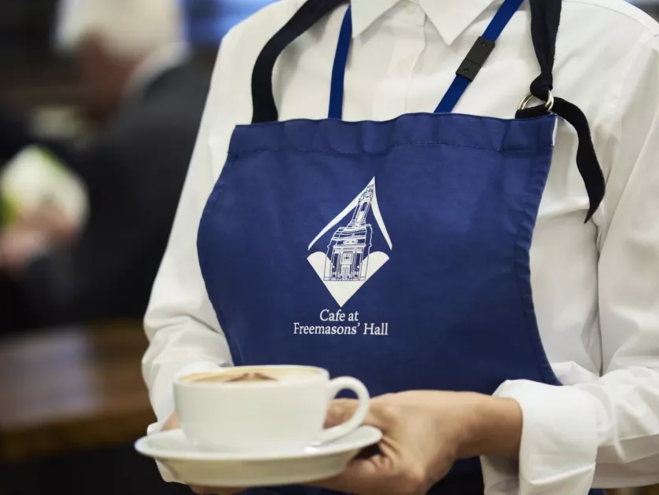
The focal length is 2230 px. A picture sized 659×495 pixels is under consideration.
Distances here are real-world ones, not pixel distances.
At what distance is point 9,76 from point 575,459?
928 centimetres

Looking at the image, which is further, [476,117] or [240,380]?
[476,117]

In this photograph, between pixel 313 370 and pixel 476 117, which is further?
pixel 476 117

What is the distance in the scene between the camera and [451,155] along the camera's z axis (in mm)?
2153

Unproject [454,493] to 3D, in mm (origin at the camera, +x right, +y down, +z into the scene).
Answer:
(123, 242, 2196)

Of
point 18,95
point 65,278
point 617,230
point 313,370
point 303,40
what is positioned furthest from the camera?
point 18,95

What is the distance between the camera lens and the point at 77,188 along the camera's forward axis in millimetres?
7583

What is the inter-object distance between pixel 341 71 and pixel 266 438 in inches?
31.2

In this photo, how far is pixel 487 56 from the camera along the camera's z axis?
2.24m

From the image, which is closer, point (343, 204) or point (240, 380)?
point (240, 380)

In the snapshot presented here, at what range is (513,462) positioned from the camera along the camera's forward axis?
209 centimetres

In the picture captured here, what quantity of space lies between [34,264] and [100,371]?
8.68ft

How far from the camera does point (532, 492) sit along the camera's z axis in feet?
6.57

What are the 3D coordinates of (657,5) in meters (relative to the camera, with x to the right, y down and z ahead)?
(0.98, -0.72, 6.70)

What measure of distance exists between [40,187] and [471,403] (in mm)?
5457

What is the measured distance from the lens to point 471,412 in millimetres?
1894

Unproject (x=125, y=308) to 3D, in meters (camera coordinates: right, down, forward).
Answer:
(-0.59, 0.18, 6.52)

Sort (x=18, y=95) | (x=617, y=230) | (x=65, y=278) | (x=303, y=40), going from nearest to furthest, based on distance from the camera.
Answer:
(x=617, y=230) < (x=303, y=40) < (x=65, y=278) < (x=18, y=95)

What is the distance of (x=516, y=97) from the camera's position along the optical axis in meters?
2.21

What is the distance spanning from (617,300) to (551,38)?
10.3 inches

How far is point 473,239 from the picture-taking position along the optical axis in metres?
2.06

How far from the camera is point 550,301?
2122mm

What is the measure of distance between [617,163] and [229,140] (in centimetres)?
54
